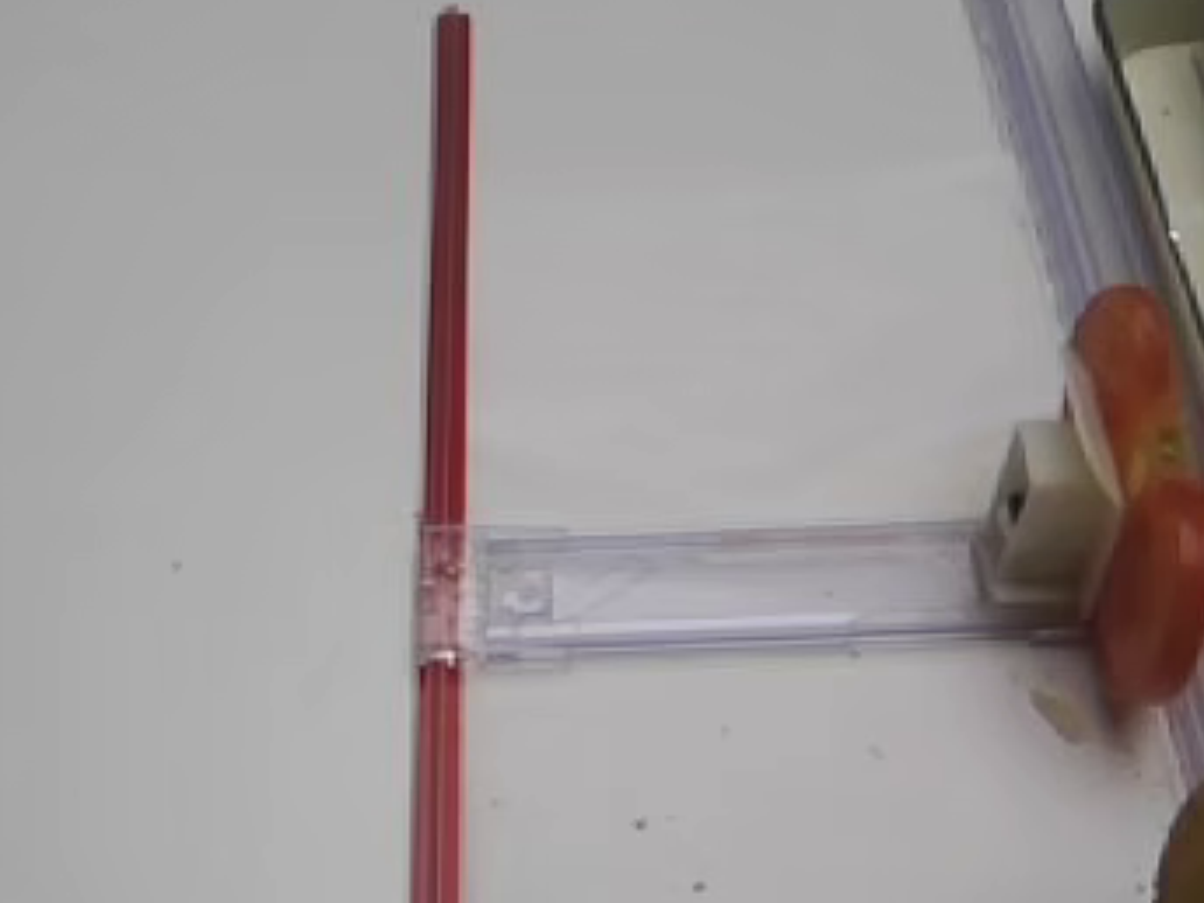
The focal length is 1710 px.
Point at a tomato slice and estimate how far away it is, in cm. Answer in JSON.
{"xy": [1153, 603], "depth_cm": 34.5}
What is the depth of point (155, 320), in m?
0.47
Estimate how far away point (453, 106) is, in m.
0.51
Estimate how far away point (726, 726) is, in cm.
38.6
